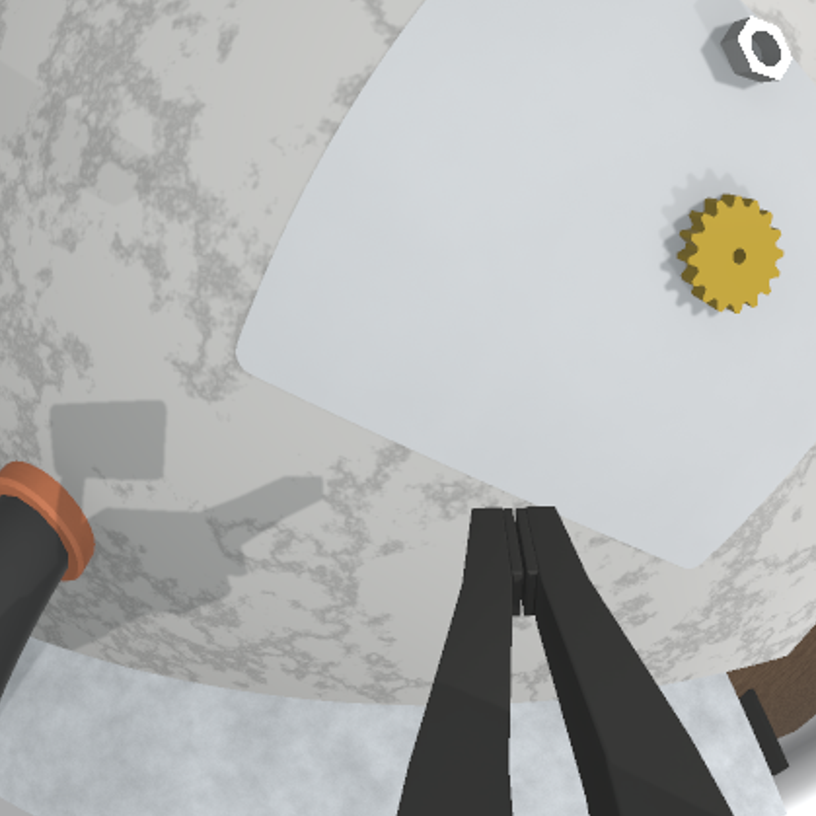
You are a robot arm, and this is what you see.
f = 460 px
(1) how far should the hand go to the side and up or down to be in front of the gear
Report lengths in centimeters. Answer in a sentence.
Solution: Before approaching the gear, the arm must first move 9.3 cm to the right and 7.4 cm up.
(2) Is the nut right of the gripper or left of it? Answer in a sentence.
Solution: To center on the nut, the arm must translate right.
(3) Lateral offset, tool tip to pixel (630, 515)? Report lengths in centimeters. Answer in a sentence.
Solution: The arm's lateral step to align the jaws with pixel (630, 515) is 8.1 cm to the right.
(4) Please say distance from gripper finger tip until pixel (772, 129). Report lengths in centimeters. Answer in a sentence.
Solution: From the fingertips, the distance to pixel (772, 129) comes to 20.2 cm.
(5) Does pixel (668, 639) sit on the left-hand side of the gripper in this picture? Yes or no?
Solution: No
(6) In the gripper frame, how far must I translate up or down so I'm aligned with the nut? Report lengths in centimeters. Answer in a sentence.
Solution: In the wrist camera image, the vertical offset of the nut from the gripper's pointing line is 17.1 cm up.
(7) Based on the wrist camera, what up or down move of the end effector aligns it with pixel (668, 639)? Report lengths in centimeters. Answer in a sentence.
Solution: Looking through the wrist camera, the vertical separation between the gripper's forward line and pixel (668, 639) is 22.3 cm down.
